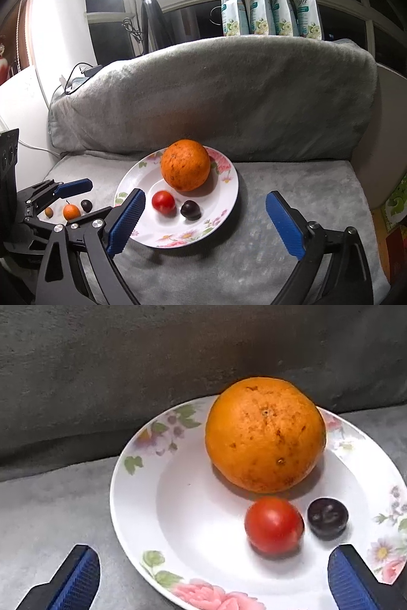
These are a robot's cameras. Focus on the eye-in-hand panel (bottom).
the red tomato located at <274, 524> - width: 0.032 m.
